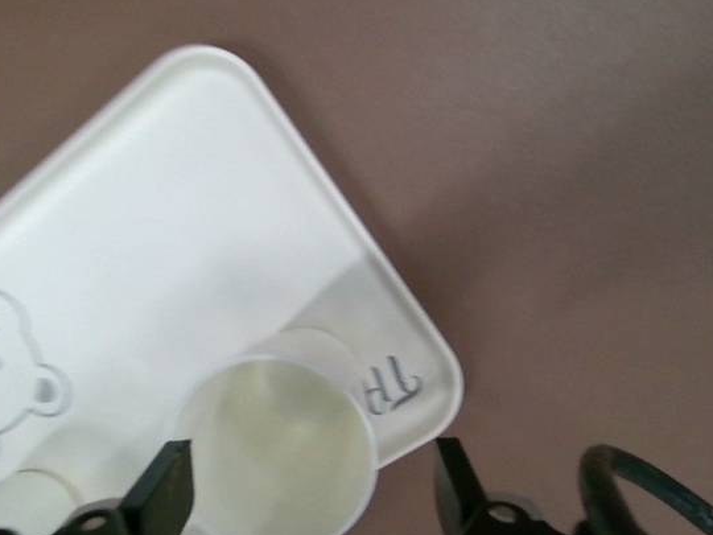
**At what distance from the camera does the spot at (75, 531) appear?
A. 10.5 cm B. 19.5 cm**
A

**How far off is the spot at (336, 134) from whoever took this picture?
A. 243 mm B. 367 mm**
A

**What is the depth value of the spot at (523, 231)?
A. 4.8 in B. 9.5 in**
B

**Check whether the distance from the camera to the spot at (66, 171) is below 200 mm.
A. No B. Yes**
A

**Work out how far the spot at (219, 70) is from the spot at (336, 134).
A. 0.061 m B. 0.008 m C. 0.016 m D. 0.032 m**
A

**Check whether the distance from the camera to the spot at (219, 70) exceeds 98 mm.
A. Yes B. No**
A

